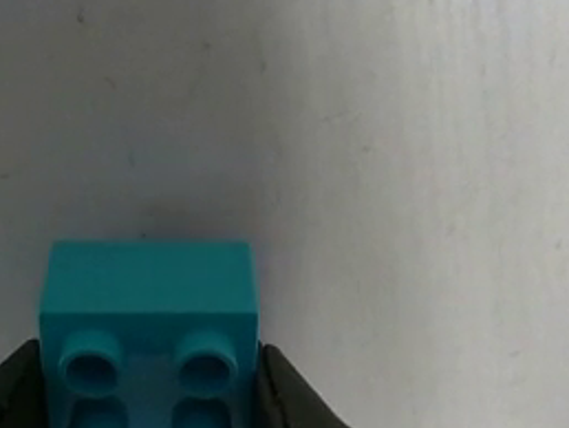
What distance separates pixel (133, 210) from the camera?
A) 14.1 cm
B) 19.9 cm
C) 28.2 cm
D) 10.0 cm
A)

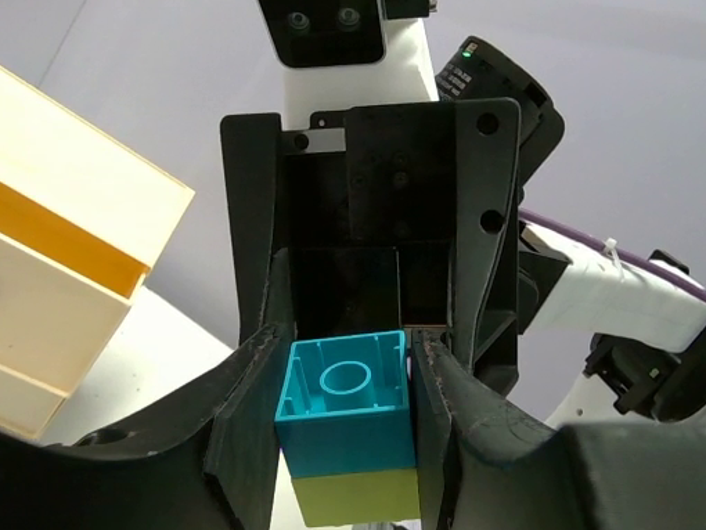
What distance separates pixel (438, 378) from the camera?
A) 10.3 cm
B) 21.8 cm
A)

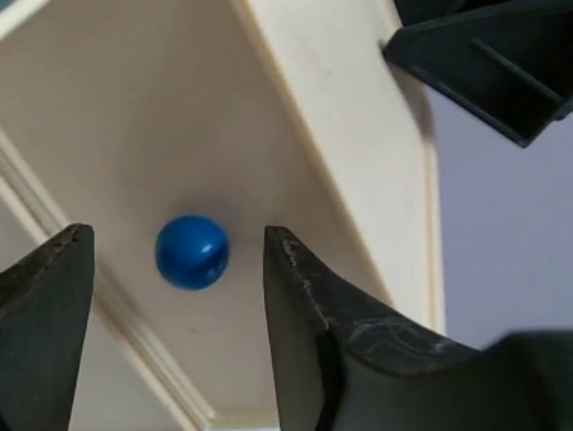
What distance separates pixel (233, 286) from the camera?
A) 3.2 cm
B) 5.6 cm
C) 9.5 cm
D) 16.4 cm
D)

